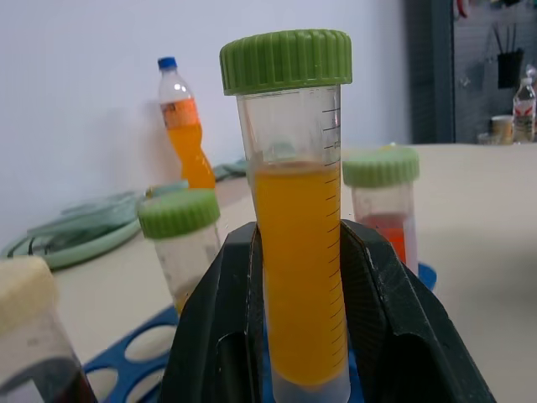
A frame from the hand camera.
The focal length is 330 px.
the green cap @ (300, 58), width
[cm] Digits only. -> 1.2
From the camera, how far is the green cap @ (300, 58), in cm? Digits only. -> 7.2
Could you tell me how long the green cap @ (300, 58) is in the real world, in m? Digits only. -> 0.031
